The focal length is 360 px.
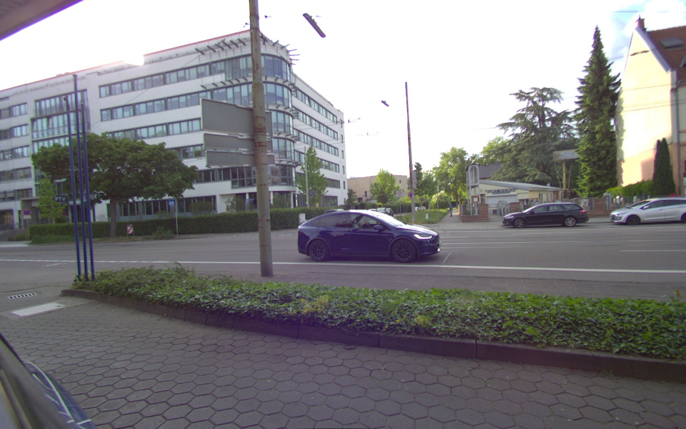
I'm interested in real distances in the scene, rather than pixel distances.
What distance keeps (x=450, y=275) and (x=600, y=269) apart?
3.56m

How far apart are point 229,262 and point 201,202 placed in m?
29.6

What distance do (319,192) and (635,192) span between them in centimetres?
2947

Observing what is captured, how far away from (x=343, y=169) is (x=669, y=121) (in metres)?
52.4

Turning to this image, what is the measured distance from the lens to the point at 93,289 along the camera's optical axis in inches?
298

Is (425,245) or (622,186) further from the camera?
(622,186)

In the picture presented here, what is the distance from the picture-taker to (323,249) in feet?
39.9

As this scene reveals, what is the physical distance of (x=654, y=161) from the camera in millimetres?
29517

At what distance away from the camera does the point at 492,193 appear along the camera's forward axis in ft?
140

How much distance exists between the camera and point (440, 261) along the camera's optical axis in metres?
11.1

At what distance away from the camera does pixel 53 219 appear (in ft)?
140

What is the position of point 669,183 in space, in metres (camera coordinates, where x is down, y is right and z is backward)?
(-2.15, 24.28, -26.13)

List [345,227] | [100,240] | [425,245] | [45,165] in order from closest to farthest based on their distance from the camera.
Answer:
[425,245], [345,227], [45,165], [100,240]

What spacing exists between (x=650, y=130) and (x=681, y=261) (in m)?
28.7

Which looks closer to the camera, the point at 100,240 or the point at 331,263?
the point at 331,263

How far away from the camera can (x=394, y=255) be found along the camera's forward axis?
11143mm

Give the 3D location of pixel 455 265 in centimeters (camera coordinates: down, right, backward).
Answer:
(144, 335, -1014)

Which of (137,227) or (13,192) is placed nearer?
(137,227)

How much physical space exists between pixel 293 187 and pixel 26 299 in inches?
1402

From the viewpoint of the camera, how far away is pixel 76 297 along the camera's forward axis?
756 centimetres

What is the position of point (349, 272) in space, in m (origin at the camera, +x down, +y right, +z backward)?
(1.63, 0.33, -10.14)

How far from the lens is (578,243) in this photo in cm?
1300

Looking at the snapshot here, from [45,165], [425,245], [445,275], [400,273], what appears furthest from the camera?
[45,165]
